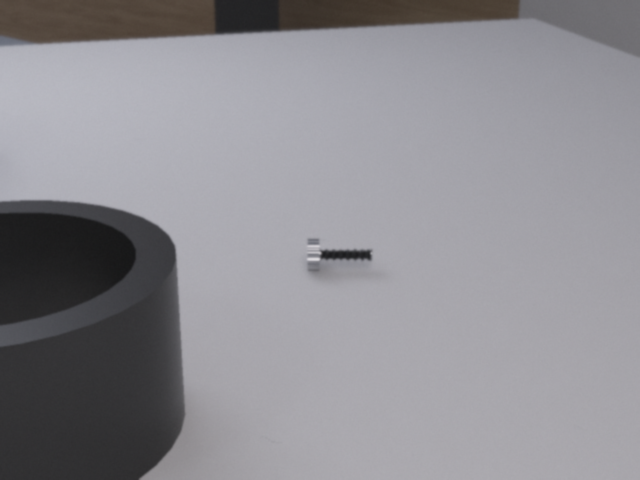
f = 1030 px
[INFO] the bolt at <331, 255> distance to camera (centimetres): 37.9
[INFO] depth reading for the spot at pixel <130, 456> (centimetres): 25.6
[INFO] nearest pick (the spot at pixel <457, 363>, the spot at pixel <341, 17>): spot at pixel <457, 363>
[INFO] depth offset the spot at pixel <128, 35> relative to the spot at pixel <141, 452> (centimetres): 418.5
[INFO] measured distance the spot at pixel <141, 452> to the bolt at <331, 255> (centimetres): 13.8
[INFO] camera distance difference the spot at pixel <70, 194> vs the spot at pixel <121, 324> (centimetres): 21.7
